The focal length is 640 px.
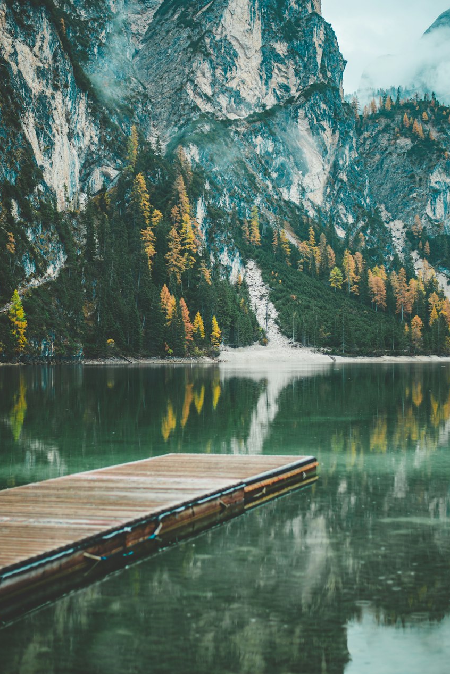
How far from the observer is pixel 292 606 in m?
11.5

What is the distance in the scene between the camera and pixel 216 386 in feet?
217

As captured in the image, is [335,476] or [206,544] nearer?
[206,544]

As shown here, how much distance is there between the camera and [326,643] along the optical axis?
10159 mm

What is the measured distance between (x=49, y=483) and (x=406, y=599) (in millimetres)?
10863

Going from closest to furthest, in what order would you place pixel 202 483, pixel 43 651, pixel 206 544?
pixel 43 651, pixel 206 544, pixel 202 483

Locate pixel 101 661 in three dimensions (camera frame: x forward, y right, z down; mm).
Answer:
(9498, -1831, 4806)

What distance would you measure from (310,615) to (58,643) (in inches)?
167

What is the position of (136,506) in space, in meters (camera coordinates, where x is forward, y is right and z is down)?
(15.87, -2.19, 4.23)

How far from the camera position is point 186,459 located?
22.8 m

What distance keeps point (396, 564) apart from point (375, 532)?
2278 millimetres

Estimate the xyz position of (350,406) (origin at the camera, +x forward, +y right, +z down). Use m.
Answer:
(46.07, 9.07, 5.02)

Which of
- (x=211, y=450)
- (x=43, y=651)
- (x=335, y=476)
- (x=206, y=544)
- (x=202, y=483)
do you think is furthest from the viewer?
(x=211, y=450)

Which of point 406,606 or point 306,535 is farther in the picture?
point 306,535

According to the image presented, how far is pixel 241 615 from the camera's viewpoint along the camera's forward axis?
11.1 meters

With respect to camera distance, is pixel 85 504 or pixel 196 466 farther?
pixel 196 466

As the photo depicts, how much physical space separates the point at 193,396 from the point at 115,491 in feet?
119

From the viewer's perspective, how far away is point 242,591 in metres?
12.1

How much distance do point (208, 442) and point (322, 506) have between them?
11.5 m

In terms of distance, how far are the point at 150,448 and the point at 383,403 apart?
26048mm

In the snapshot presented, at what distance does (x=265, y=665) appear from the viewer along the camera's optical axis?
9429mm

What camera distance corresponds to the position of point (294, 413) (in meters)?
41.7

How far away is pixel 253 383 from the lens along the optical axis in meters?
71.9
